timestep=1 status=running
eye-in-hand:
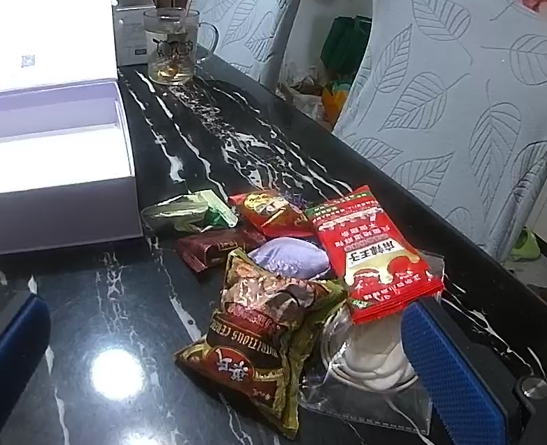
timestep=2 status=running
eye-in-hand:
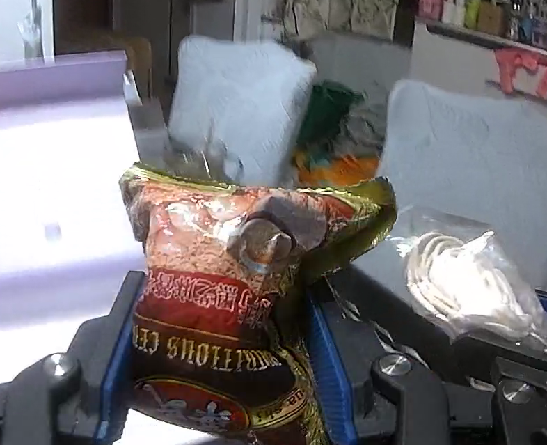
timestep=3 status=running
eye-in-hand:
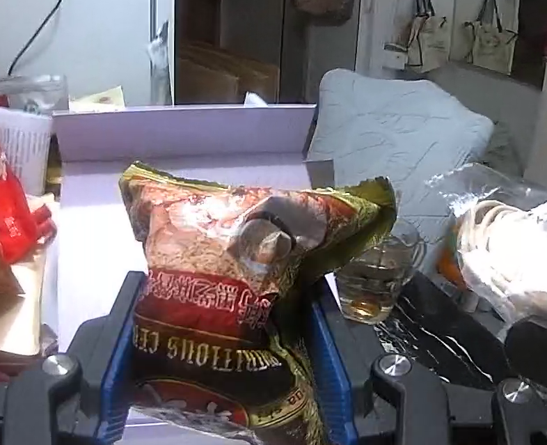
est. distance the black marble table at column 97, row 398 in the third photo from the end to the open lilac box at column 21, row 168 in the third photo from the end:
11.0 inches
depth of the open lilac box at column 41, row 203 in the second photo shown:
15.8 inches
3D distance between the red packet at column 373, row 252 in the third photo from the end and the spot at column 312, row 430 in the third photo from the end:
4.6 inches
